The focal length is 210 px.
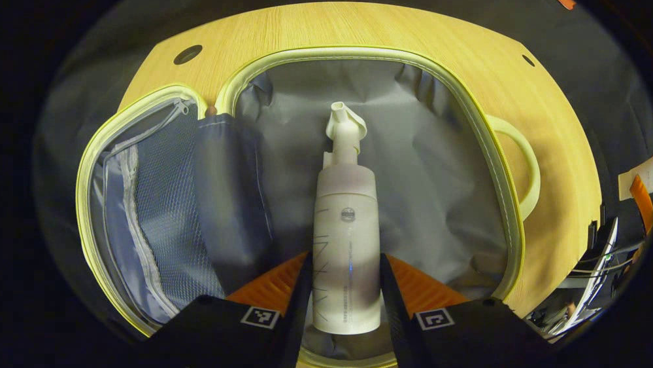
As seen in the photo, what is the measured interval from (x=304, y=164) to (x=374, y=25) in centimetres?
30.1

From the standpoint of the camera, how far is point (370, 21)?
0.252 metres

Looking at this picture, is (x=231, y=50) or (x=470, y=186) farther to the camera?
(x=231, y=50)

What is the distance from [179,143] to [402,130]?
23.1cm

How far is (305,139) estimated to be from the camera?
200 millimetres

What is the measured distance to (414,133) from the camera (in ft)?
0.679

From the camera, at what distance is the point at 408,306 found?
0.078 metres

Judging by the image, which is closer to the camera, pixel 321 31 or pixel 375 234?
pixel 375 234

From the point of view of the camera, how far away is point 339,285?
118 mm

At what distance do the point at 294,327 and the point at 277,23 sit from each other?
417 millimetres

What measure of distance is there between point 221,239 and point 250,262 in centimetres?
2.5

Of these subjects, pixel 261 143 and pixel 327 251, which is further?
pixel 261 143

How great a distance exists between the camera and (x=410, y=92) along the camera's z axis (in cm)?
19.8

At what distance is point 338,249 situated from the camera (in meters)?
0.129

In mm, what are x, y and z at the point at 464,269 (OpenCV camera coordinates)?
(143, 107, 170)

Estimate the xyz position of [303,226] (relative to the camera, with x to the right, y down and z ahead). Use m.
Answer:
(-0.021, 0.044, 0.185)

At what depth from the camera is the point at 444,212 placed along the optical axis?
0.626 ft

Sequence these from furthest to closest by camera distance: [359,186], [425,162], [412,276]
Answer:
[425,162]
[359,186]
[412,276]

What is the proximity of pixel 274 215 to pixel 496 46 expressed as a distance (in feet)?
2.057

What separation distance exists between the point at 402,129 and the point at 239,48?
27.9 cm

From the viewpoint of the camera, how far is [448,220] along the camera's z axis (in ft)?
0.618

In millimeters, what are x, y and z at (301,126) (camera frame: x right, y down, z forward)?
(-26, -65, 202)

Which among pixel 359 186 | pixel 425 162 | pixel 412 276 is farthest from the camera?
pixel 425 162
